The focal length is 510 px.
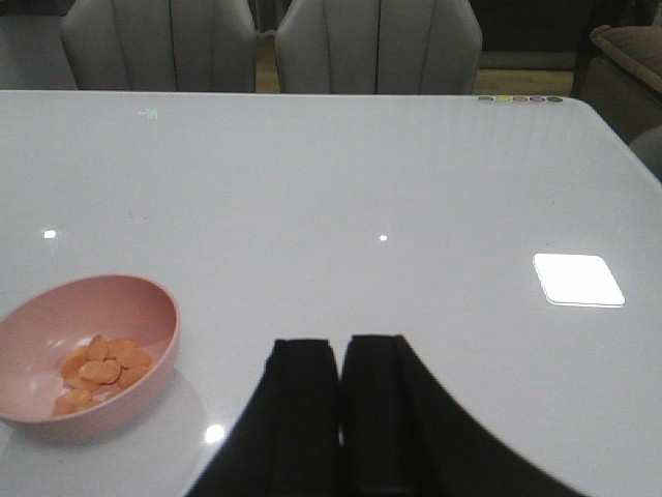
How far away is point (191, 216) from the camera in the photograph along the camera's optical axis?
57.6cm

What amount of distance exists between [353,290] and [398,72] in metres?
0.902

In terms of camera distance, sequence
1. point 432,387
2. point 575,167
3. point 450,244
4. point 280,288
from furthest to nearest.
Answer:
point 575,167 > point 450,244 > point 280,288 > point 432,387

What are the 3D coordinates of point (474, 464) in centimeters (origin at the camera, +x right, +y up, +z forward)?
(2.0, -3.1, 7.0)

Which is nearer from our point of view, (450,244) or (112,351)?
(112,351)

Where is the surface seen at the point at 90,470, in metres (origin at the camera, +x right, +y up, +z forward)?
(-0.154, -0.152, 0.334)

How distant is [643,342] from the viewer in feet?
1.372

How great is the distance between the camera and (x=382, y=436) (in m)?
0.085

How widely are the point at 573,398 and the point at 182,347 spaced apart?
30.3 centimetres

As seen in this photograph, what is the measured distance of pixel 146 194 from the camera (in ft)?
2.025

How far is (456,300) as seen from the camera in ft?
1.509

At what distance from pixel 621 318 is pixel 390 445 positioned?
432mm

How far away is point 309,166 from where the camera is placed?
0.670 m

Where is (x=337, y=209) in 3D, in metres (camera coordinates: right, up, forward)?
(0.011, 0.031, 0.584)

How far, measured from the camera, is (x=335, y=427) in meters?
0.085

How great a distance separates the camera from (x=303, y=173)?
65.5 centimetres

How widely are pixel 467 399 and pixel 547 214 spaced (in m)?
0.281

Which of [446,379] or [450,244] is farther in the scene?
[450,244]

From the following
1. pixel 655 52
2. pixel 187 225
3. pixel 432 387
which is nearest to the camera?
pixel 432 387

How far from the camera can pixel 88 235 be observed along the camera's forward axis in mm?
549

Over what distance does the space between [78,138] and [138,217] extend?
0.848 feet

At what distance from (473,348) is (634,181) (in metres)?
0.364

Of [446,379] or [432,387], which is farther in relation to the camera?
[446,379]
